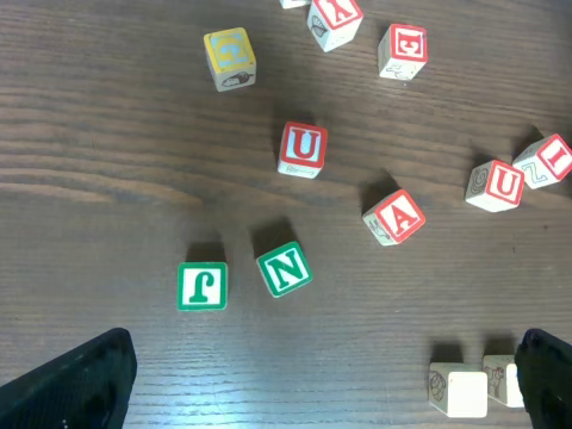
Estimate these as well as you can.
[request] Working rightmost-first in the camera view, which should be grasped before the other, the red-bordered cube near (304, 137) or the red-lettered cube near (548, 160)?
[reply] The red-lettered cube.
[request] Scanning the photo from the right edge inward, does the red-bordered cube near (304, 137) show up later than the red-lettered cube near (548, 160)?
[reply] Yes.
